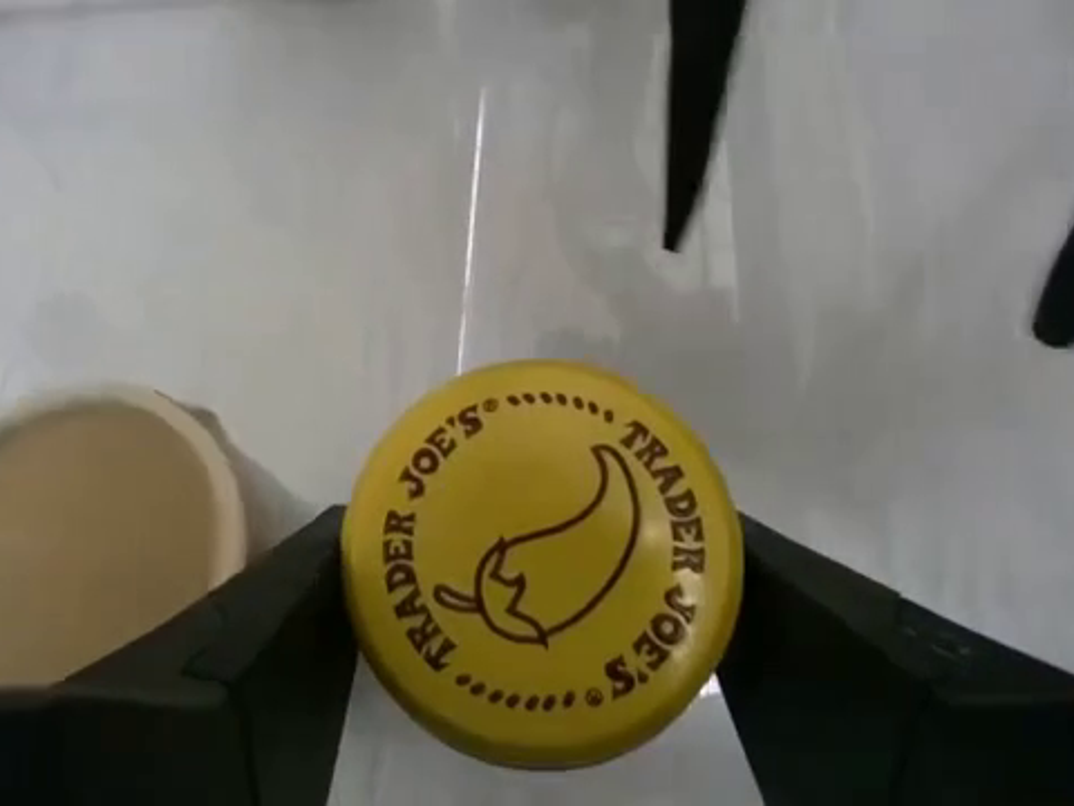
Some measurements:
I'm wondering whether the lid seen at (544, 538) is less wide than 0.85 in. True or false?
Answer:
False
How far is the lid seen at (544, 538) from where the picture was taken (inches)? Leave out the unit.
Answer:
3.2
